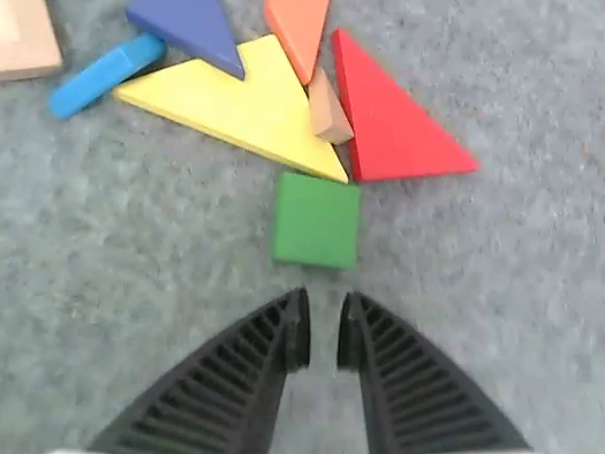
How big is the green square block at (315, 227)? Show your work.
True size ≈ 3.5 cm
Edge pixels: (312, 265), (320, 180)
Size in the image = √((320 - 312)² + (265 - 180)²) = 85 px
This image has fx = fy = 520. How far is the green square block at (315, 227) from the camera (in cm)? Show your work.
Distance = focal length · true size / size in the image = 520 · 3.5 / 85 = 21.4 cm
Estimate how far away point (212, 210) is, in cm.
20.2
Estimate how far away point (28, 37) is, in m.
0.175
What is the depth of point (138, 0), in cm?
19.0
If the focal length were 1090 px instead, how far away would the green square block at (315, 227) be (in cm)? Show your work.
Distance = focal length · true size / size in the image = 1090 · 3.5 / 85 = 44.9 cm
